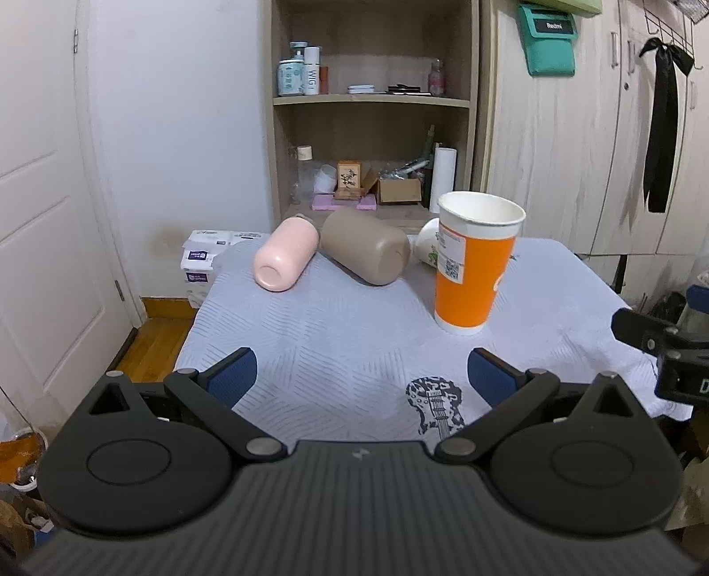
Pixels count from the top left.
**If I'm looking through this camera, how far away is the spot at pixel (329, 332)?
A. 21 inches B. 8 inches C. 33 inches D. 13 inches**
D.

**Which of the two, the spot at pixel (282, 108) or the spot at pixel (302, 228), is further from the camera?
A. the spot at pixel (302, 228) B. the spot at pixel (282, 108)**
B.

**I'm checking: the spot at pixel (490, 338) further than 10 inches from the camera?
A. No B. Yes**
B.

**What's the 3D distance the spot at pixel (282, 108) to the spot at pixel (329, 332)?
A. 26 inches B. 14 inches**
A.

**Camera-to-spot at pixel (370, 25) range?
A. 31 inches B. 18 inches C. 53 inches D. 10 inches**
A.

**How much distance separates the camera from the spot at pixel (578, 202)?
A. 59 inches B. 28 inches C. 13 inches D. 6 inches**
B.

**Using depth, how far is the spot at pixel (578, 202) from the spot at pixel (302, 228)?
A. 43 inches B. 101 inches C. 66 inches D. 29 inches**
D.

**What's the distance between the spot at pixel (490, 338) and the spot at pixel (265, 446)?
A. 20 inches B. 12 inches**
B.

